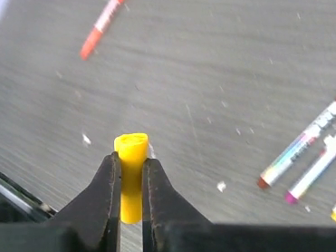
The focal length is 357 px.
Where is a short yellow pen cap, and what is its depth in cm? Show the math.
Pixel: (130, 173)
Endpoints: (131, 133), (131, 223)
Size in the image = 223 - 133 = 90 px
True size ~ 3.8 cm
Distance = focal length * true size / size in the image = 357 * 3.8 / 90 = 15.1 cm
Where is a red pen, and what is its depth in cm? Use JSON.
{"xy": [108, 14], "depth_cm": 49.4}
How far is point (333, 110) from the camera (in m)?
0.31
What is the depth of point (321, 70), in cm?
33.0
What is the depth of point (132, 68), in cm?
45.2
